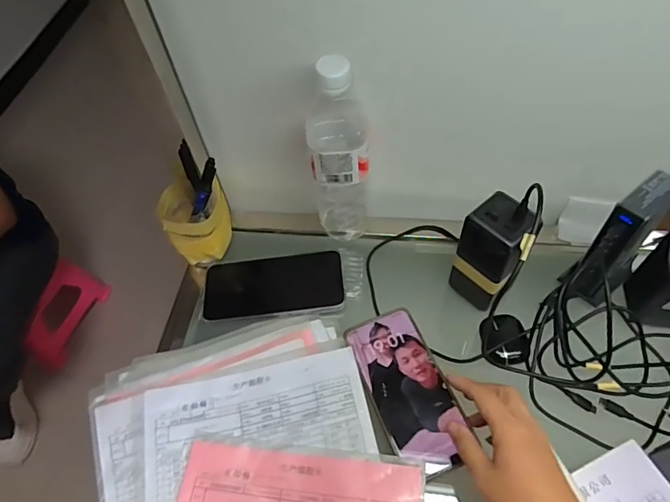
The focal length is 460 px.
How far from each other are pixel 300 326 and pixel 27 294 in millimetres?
824

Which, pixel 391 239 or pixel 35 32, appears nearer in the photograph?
pixel 391 239

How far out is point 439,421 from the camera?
43.6 cm

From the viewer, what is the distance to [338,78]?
0.403 meters

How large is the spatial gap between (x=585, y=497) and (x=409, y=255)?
11.77 inches

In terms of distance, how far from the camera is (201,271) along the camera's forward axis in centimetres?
57.9

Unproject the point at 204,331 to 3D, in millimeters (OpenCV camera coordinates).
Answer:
(-147, 92, 522)

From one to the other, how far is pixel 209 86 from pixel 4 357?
0.833 metres

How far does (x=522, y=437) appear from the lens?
36.3 centimetres

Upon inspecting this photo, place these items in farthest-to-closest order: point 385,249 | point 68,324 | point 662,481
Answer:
point 68,324 → point 385,249 → point 662,481

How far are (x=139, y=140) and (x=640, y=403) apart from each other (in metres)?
1.530

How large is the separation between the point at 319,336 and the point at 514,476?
22.2 centimetres

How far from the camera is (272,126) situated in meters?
0.576

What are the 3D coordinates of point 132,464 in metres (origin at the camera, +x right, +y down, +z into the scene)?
(-0.185, 0.195, 0.420)

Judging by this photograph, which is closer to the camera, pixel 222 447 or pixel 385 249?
pixel 222 447

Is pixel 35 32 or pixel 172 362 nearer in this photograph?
pixel 172 362

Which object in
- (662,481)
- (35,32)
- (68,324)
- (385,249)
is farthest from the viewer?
(35,32)

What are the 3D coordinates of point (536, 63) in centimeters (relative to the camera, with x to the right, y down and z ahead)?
(22.8, -21.3, 52.2)

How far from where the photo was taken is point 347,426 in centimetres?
43.0

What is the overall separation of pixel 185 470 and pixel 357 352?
0.194 meters

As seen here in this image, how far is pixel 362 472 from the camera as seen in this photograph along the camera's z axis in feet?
1.328

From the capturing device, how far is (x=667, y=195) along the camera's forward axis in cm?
41.6

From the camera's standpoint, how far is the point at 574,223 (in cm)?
54.3
